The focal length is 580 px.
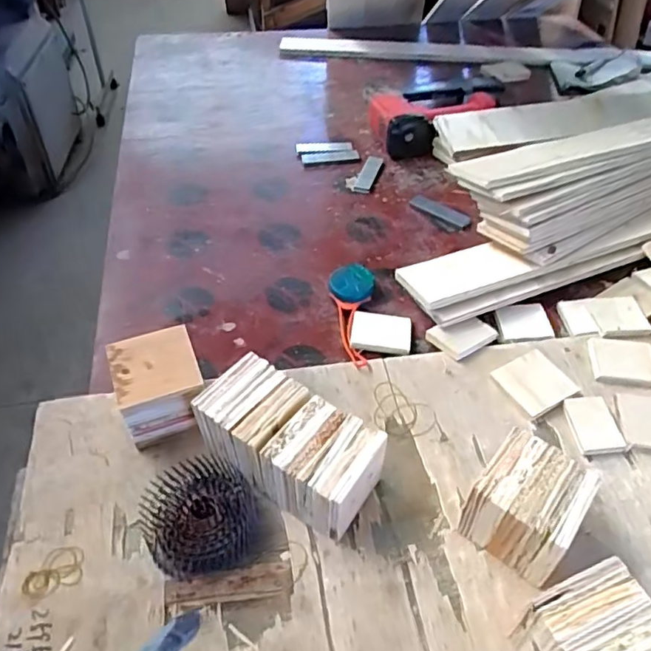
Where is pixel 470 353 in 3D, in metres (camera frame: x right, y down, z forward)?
(0.191, 0.037, 0.760)

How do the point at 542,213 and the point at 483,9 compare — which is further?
the point at 483,9

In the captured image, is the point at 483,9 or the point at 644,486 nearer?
the point at 644,486

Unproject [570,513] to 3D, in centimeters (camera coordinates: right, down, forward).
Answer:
(22.0, 16.9, 51.7)

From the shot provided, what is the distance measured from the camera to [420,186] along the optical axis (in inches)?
40.43

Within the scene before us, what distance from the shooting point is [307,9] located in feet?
6.867

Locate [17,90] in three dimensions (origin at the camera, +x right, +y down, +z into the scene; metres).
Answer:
(-1.167, -0.889, 2.180)

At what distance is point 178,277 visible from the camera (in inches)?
34.37

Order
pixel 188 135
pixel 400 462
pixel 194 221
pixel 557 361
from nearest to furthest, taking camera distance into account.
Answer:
pixel 400 462
pixel 557 361
pixel 194 221
pixel 188 135

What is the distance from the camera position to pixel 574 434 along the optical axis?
677mm

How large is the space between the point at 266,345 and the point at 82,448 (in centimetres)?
25.9

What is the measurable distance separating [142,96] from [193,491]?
1.029 meters

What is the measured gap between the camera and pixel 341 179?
1039 mm

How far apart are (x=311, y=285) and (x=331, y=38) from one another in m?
0.915

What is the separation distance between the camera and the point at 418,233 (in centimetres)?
93.6

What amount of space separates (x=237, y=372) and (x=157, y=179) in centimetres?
60.8

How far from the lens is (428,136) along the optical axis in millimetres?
1045

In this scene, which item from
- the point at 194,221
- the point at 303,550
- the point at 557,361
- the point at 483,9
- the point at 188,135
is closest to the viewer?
the point at 303,550

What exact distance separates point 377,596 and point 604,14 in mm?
2264

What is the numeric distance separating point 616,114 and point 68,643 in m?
1.226

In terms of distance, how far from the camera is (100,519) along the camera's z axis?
61.5 centimetres

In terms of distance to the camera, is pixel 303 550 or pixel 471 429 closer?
pixel 303 550

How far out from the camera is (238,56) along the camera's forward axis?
55.55 inches
